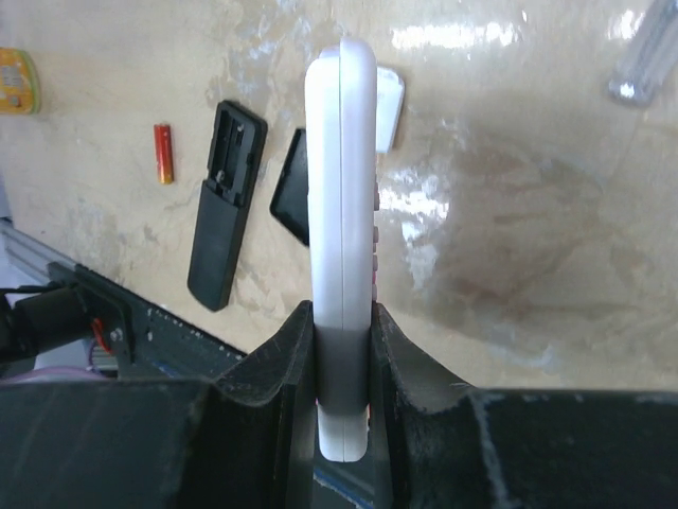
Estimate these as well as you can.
Could you work out the distance between the spot at (292, 21) and the spot at (192, 199)? Give it in m. Number only.
=> 0.15
Is the spot at (292, 21) in excess of 0.1 m from the lens? True or false?
=> True.
Estimate the camera's range to the spot at (192, 199). Give it in m. Number only.
=> 0.31
What depth does the camera see the spot at (588, 188) at? Give it in m. Number only.
=> 0.15
What's the distance from my viewpoint to the spot at (165, 133)? Give it in m. Number only.
=> 0.30
Report the depth value at the spot at (89, 207). Give it in m. Number only.
=> 0.43
Depth comparison between the spot at (144, 244) and the spot at (416, 429): which is farther?
=> spot at (144, 244)
